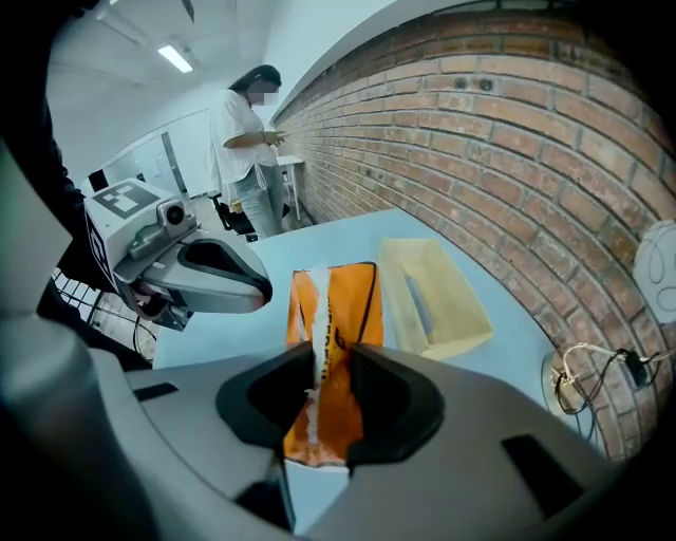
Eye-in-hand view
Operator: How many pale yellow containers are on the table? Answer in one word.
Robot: One
Operator: what is the distance from camera to the surface at (435, 175) minus the distance to the surface at (306, 389)
I need it in centimetres.
Robot: Around 32.0cm.
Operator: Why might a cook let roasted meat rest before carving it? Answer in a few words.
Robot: To keep its juices in
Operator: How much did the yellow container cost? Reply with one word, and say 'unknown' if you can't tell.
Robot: Unknown
Operator: Measure how far the blue table at (317, 238) and the point at (465, 317) are from each other. I need it in centimetres.
Robot: Around 39.7cm.
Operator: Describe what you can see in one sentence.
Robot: A gripper holds an orange package over a light blue table with a pale yellow container on it, while another gripper is at the left and a person stands in the background near a brick wall.
Operator: what is distance of the surface at (336, 140) to the camera
I need it in centimetres.
Robot: Around 86.7cm.
Operator: Which is at less depth: the point at (465, 317) or the blue table at (317, 238)?
Robot: The point at (465, 317).
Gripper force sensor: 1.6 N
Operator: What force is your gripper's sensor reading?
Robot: 1.6 N
